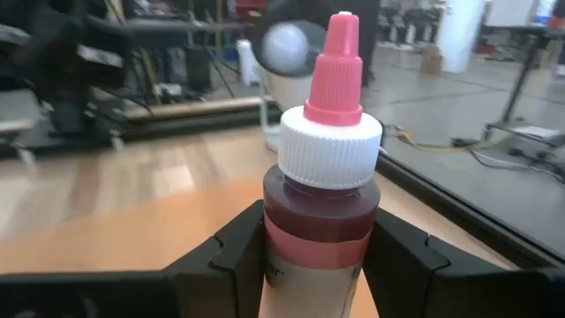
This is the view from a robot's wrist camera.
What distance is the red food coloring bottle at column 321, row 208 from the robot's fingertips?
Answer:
Close to 37 millimetres.
